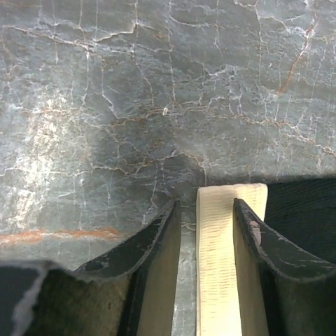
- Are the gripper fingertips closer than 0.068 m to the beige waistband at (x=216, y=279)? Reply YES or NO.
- YES
